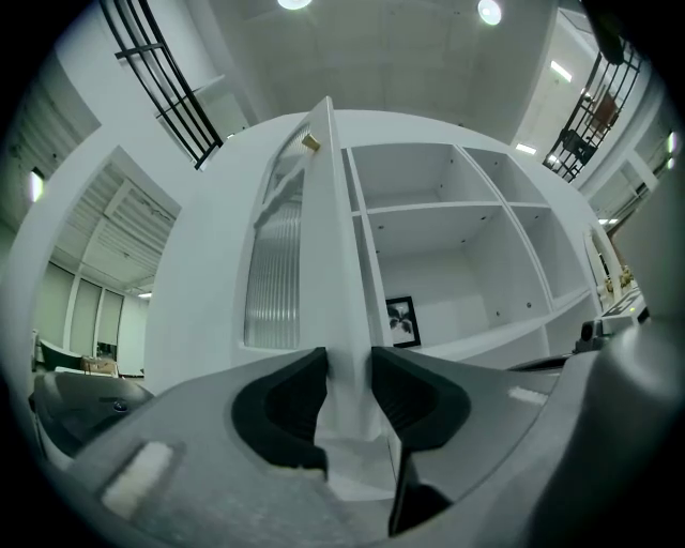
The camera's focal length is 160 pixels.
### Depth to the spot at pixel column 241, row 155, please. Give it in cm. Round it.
The z-distance from the camera to the spot at pixel column 241, row 155 is 110 cm.

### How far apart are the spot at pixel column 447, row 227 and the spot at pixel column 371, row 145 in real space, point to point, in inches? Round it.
The spot at pixel column 447, row 227 and the spot at pixel column 371, row 145 are 14 in apart.

